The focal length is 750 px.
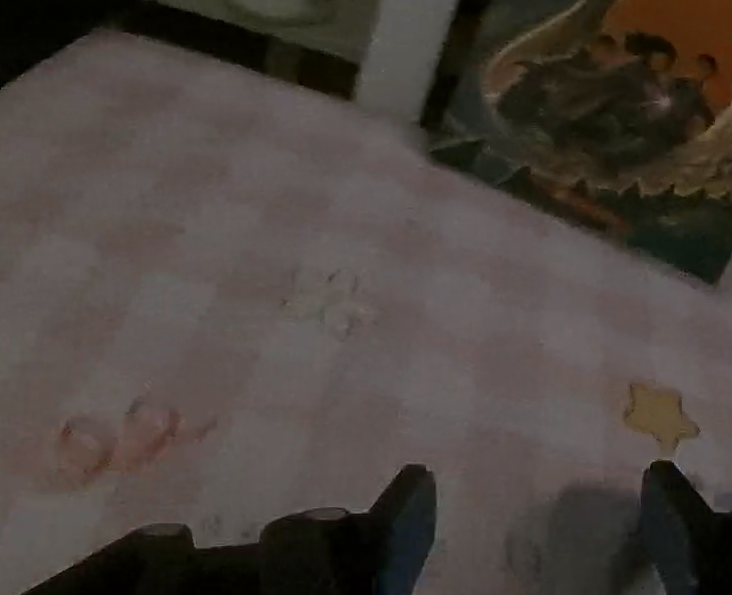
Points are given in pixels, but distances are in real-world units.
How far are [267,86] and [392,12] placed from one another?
0.082m

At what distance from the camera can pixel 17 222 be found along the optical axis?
287 mm

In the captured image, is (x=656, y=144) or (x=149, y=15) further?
(x=149, y=15)

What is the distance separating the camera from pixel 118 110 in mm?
359

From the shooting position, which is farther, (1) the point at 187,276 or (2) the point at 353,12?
(2) the point at 353,12

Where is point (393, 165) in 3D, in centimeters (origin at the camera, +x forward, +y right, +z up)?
(37.0, 1.2, 6.5)

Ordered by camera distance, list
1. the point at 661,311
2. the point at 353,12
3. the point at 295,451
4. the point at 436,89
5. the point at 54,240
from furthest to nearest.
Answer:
the point at 353,12
the point at 436,89
the point at 661,311
the point at 54,240
the point at 295,451

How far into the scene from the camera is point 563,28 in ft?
1.081

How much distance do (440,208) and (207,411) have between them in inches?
6.34

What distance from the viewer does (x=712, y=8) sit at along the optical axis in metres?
0.298

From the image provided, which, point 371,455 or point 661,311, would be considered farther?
point 661,311

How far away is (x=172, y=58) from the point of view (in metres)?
0.406

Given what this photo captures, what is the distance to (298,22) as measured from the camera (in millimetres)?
451

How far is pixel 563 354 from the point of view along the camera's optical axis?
0.297 meters

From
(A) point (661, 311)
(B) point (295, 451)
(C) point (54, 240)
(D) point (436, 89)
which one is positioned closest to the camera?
(B) point (295, 451)

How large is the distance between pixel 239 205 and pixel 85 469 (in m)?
0.144

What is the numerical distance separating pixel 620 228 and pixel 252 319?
189 millimetres

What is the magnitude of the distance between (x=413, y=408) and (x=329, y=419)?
31 millimetres

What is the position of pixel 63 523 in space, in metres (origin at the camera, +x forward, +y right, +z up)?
(0.202, -0.092, -0.064)

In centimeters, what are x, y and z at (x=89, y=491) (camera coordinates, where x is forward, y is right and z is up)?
(21.1, -8.6, -5.7)

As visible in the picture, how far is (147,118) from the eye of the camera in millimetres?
359

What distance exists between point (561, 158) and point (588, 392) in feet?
0.418

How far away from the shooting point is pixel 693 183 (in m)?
0.332
